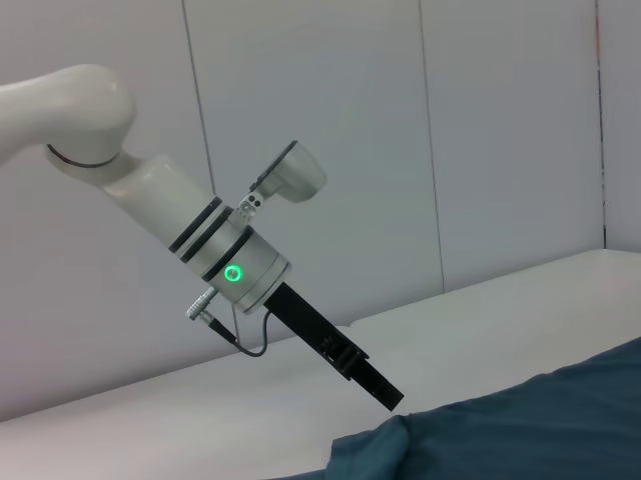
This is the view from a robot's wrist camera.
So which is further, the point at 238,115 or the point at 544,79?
point at 544,79
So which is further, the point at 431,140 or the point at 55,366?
point at 431,140
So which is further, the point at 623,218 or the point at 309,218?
point at 623,218
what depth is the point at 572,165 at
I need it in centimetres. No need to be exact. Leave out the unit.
118
